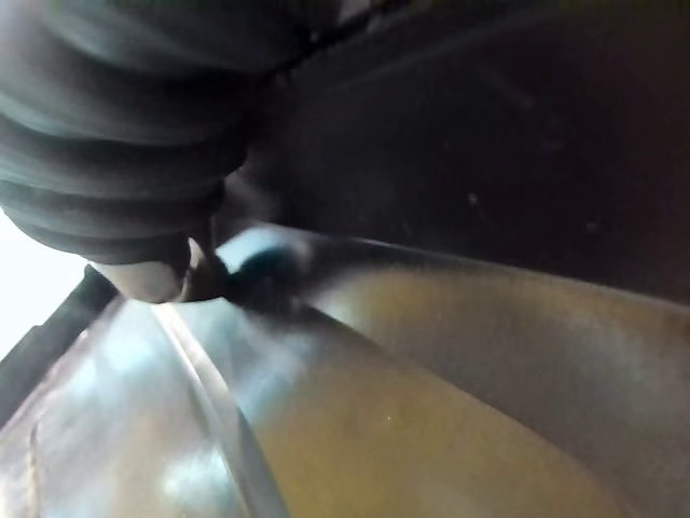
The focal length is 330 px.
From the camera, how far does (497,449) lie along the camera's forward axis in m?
0.039

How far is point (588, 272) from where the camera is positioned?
40 mm

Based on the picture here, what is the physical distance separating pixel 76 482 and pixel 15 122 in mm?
89

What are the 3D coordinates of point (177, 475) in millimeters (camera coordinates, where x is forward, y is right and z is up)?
(70, -34, -44)

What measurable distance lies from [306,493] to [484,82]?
0.203ft

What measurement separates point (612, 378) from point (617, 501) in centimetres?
1.6

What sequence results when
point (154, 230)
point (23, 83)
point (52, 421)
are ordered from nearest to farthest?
point (23, 83) < point (154, 230) < point (52, 421)

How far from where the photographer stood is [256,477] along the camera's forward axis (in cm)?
5.8

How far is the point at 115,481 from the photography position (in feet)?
0.248

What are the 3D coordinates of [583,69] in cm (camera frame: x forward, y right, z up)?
(3.1, 2.4, 2.0)

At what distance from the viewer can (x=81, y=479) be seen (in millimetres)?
82

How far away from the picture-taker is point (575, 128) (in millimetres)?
34

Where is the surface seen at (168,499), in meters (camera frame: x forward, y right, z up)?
(0.068, -0.035, -0.047)

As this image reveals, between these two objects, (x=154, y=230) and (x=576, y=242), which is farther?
(x=154, y=230)

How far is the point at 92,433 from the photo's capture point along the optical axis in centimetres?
9.3

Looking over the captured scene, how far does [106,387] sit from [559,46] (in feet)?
0.434

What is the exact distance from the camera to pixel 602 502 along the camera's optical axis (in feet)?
0.126

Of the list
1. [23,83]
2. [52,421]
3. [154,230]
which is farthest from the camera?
[52,421]

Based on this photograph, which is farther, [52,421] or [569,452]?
[52,421]

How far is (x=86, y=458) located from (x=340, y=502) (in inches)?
3.17

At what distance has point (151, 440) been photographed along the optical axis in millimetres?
78

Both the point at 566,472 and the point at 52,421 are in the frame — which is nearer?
the point at 566,472
